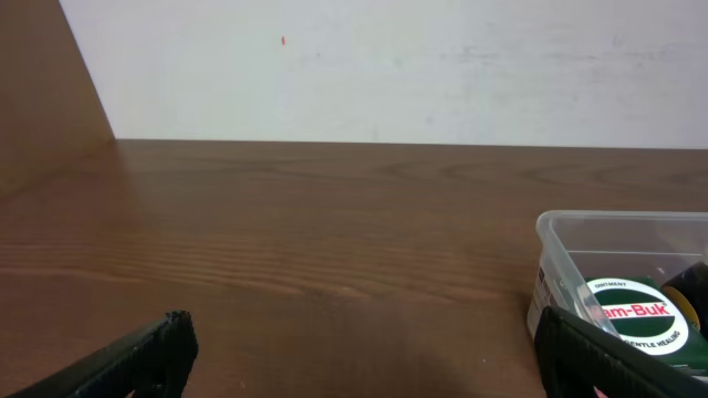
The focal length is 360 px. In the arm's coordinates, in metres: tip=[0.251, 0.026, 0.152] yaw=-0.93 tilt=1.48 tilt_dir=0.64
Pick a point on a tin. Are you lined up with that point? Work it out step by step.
Tin: at (631, 313)
Spot straight below the gripper: below the picture
Offset right in the picture ~ 0.167 m
Offset up in the picture ~ 0.085 m
Picture right, in the arm's axes = (cos(yaw), sin(yaw)) = (cos(-0.93), sin(-0.93)) = (0.598, -0.802)
Picture up, in the arm's axes = (-sin(yaw), cos(yaw)) = (0.802, 0.598)
Move = offset right * picture right + offset up * picture up = 0.167 * (0.598, -0.802) + 0.085 * (0.802, 0.598) = (0.168, -0.083) m
Target = tip + move = (0.251, 0.026) + (0.168, -0.083) = (0.419, -0.057) m
Distance to move = sqrt(0.168**2 + (-0.083)**2) = 0.187 m
Lined up (within 0.02 m)? 0.187 >= 0.02, so no
